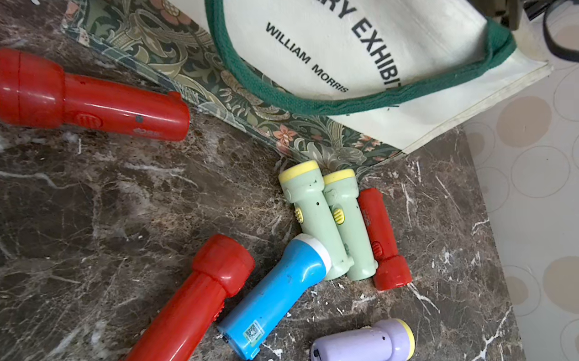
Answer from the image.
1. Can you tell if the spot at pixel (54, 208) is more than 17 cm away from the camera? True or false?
True
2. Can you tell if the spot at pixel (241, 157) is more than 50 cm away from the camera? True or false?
False
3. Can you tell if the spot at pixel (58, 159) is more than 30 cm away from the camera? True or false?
False
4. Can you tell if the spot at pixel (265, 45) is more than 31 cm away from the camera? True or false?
False
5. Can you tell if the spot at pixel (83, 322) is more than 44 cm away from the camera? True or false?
False
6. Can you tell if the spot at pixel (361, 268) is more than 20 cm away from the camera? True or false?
True
